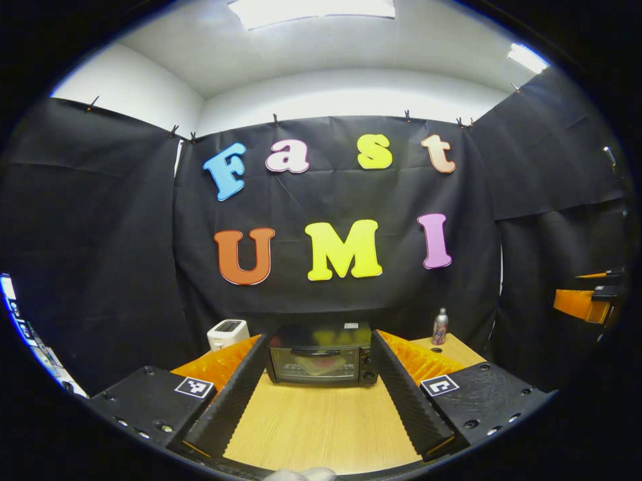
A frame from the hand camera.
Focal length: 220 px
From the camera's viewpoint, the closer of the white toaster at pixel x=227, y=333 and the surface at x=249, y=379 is the surface at x=249, y=379.
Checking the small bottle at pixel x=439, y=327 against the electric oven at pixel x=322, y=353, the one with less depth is the electric oven.
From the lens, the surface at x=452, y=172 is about 948 mm away.
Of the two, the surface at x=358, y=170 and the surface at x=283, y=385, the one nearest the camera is the surface at x=283, y=385.
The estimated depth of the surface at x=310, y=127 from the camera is 1049 mm.
